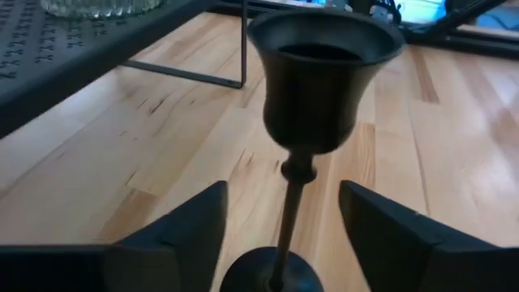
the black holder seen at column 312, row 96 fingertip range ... 6.2cm.
